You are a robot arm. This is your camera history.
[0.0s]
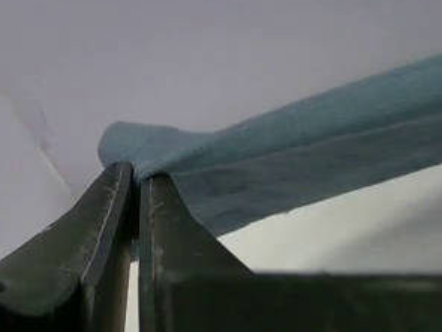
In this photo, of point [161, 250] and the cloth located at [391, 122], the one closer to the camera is point [161, 250].
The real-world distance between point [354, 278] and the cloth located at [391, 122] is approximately 11.8 centimeters.
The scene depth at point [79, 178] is 84.3 centimeters.
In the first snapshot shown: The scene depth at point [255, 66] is 72.3 centimeters.
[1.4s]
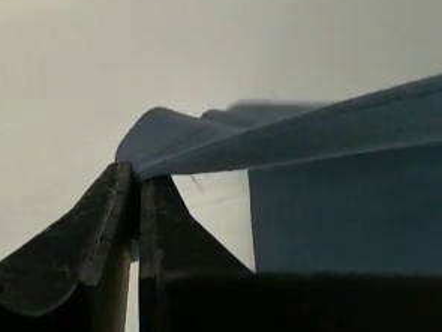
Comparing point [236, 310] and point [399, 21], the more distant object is point [399, 21].
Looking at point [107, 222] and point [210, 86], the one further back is point [210, 86].
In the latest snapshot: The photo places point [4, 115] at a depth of 45.1 centimeters.
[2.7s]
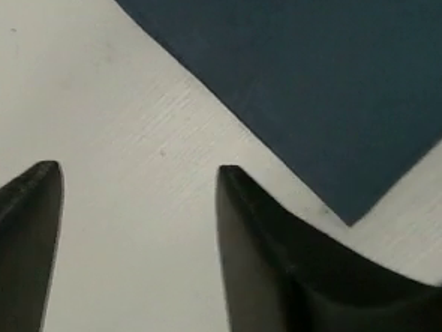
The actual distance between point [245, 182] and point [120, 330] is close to 34.1 centimeters.
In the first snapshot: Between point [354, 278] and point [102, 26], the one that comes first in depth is point [354, 278].
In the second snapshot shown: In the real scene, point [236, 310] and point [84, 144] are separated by 42.2 centimeters, point to point.
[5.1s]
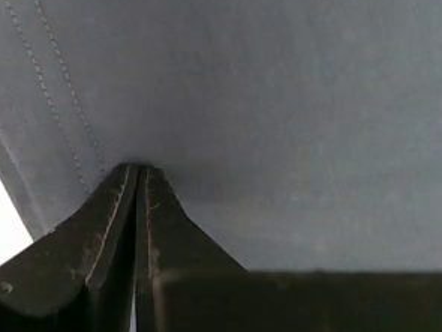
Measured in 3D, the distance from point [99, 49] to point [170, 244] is 5.7 centimeters.
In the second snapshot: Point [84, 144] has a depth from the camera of 44.3 centimeters.
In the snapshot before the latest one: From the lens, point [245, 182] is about 12.9 centimeters away.
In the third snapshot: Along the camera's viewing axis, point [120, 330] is 43.9 centimeters out.
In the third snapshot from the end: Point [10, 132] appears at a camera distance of 45.0 centimeters.
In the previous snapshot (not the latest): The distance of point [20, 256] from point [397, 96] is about 33.4 centimeters.
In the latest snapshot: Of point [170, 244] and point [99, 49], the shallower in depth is point [170, 244].
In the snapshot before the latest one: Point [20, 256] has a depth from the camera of 10.8 centimeters.
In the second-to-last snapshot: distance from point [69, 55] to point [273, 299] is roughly 37.9 centimeters
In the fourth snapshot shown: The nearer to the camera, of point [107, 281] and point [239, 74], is point [107, 281].
